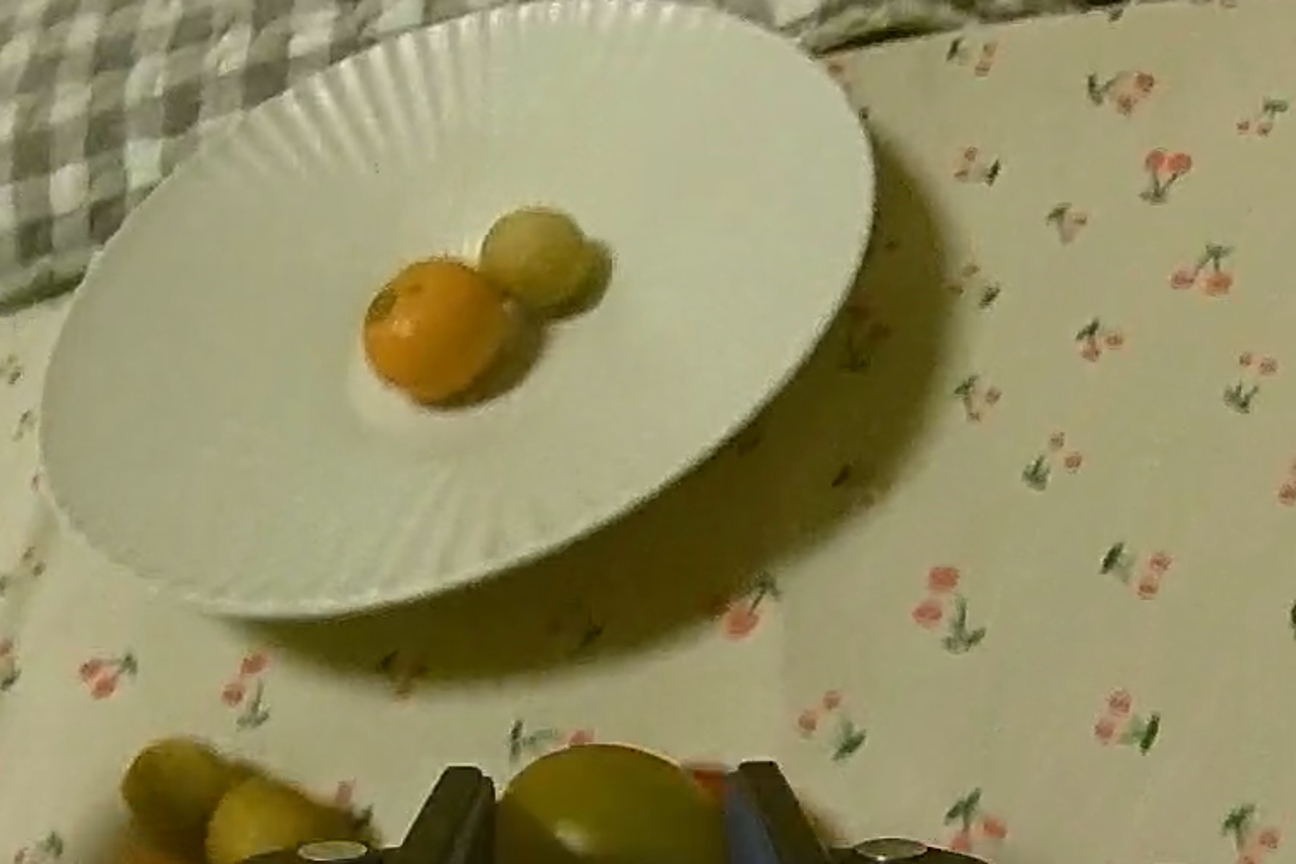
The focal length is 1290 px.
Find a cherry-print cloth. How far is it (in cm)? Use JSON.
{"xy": [1245, 482], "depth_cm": 23.2}
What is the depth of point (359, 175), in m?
0.359
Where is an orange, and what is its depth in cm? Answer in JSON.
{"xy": [436, 328], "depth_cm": 30.0}
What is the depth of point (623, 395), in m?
0.287
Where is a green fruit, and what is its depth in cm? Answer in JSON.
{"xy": [607, 839], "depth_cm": 13.1}
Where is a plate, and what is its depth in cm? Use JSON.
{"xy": [227, 451], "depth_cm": 30.4}
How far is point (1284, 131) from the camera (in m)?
0.273
